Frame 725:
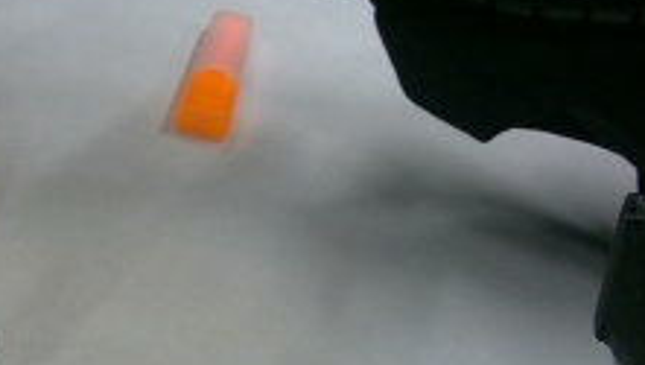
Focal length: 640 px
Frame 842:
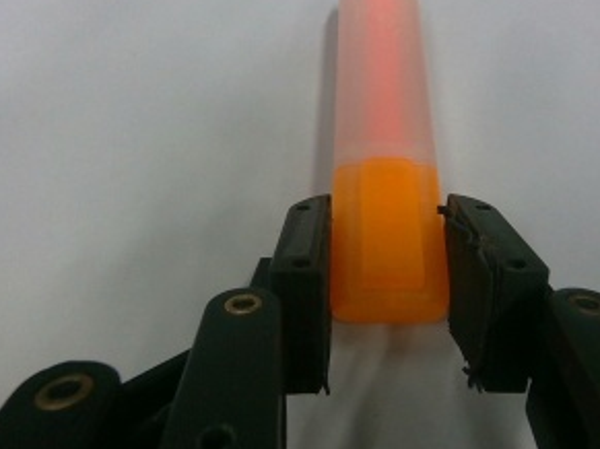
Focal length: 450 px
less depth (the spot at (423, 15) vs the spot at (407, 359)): the spot at (407, 359)
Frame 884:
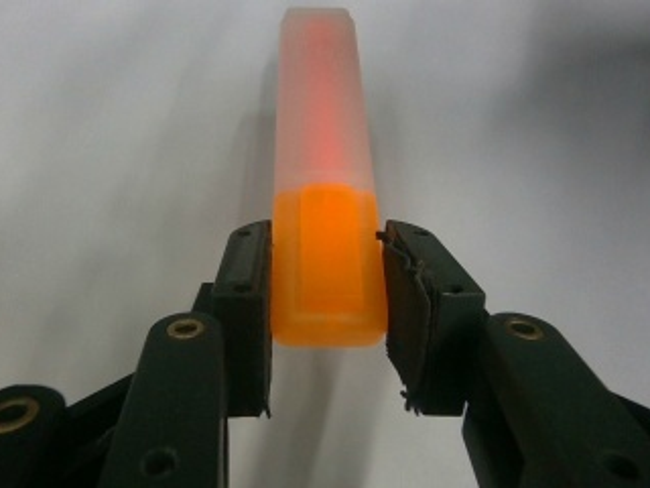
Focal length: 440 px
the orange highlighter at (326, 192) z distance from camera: 92 mm
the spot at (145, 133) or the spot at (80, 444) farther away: the spot at (145, 133)
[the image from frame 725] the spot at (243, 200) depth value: 270 mm
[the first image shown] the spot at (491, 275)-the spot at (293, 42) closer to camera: the spot at (491, 275)
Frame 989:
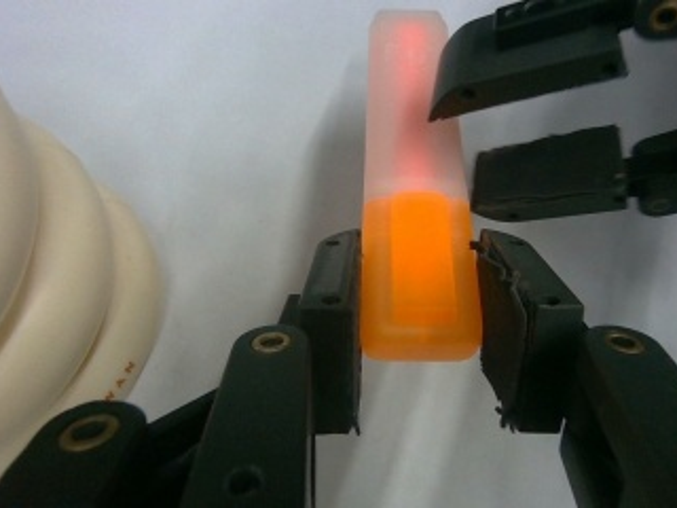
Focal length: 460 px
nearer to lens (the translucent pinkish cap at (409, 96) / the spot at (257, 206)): the translucent pinkish cap at (409, 96)
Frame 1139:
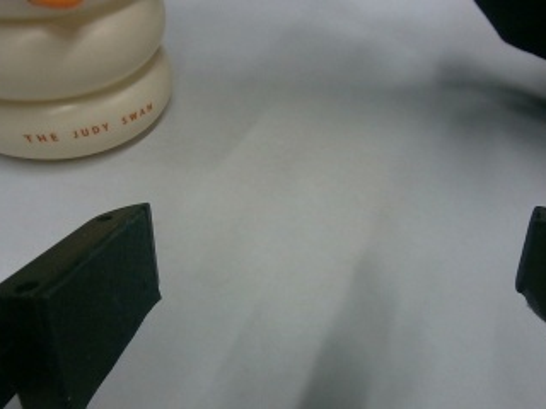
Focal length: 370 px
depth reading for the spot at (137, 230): 80 mm
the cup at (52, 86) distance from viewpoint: 142 mm
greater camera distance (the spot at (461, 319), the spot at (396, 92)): the spot at (396, 92)
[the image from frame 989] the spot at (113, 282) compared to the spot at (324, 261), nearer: the spot at (324, 261)
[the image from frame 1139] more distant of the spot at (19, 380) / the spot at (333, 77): the spot at (333, 77)
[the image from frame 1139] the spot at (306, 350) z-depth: 139 mm
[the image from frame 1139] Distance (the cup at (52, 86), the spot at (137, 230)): 95 mm
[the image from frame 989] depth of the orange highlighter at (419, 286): 83 mm
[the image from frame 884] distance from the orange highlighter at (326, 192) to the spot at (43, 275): 111 mm
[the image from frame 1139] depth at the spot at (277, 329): 142 mm
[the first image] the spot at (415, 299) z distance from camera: 254 mm
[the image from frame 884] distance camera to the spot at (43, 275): 143 mm
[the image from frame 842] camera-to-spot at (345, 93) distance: 106 mm
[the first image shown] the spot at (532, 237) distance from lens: 307 mm
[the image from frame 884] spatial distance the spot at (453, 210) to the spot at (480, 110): 49 mm
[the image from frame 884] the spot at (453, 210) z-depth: 165 mm
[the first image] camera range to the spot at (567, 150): 383 mm
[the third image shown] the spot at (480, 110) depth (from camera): 185 mm
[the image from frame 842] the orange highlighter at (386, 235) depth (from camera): 84 mm
